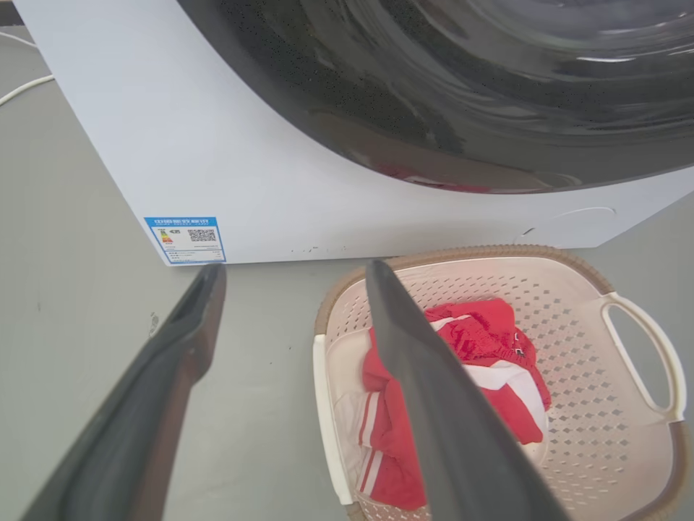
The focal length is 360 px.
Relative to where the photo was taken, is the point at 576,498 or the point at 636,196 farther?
the point at 636,196

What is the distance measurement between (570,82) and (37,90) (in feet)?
2.708

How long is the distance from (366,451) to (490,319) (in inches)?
8.08

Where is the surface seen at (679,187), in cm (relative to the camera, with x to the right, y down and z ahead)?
(37.0, -8.2, 41.9)

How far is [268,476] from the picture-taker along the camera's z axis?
37.7 cm

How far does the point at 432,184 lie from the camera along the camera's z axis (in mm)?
275

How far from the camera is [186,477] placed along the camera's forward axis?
1.189 feet

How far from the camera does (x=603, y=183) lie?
0.295m

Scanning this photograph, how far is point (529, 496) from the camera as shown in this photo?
0.172ft

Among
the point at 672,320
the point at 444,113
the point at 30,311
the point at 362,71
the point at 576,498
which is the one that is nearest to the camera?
the point at 362,71

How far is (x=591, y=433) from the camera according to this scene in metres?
0.385

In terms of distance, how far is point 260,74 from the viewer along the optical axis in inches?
6.80

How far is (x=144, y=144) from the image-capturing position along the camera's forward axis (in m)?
0.243

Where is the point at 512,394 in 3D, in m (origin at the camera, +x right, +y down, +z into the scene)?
(0.173, 0.141, 0.394)

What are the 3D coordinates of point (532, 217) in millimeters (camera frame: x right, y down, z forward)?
(214, -51, 435)

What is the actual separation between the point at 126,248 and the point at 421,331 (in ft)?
1.656

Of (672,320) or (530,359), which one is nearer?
(530,359)

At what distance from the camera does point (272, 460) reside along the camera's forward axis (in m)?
0.384

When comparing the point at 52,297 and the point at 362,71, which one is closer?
the point at 362,71

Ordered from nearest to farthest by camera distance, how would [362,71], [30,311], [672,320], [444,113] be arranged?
[362,71] → [444,113] → [30,311] → [672,320]

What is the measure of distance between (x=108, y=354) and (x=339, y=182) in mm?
350

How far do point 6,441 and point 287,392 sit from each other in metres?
0.320

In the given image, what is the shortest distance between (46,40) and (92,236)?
1.222 feet
